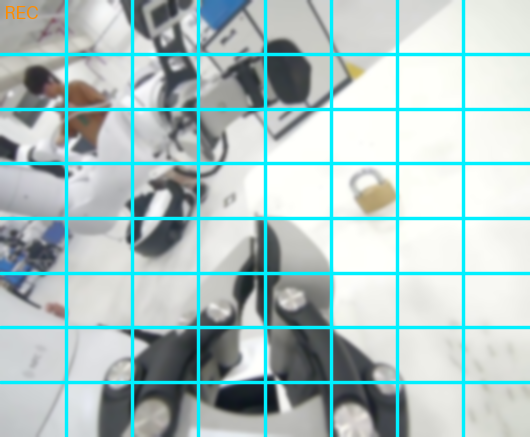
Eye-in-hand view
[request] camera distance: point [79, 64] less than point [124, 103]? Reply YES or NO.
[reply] NO
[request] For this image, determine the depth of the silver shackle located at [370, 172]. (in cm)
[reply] about 33.2cm
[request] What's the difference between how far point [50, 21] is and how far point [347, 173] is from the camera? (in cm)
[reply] about 468.0cm
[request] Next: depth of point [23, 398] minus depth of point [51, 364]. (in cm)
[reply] about -3.8cm
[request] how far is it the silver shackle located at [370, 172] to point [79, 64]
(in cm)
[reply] about 706.6cm
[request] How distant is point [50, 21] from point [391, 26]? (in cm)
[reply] about 650.8cm
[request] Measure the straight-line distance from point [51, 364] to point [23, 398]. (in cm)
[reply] about 4.4cm
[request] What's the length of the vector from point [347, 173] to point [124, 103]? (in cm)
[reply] about 34.2cm
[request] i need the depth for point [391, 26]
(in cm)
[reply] about 222.3cm
